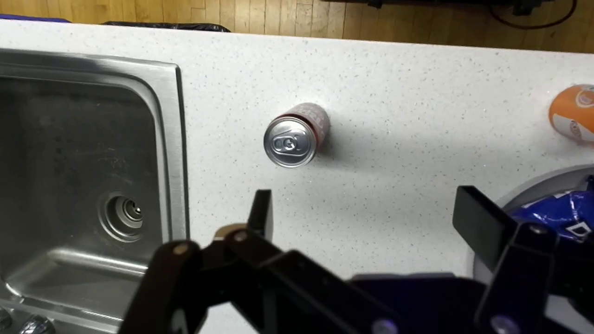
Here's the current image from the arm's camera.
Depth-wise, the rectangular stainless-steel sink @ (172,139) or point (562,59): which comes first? Point (562,59).
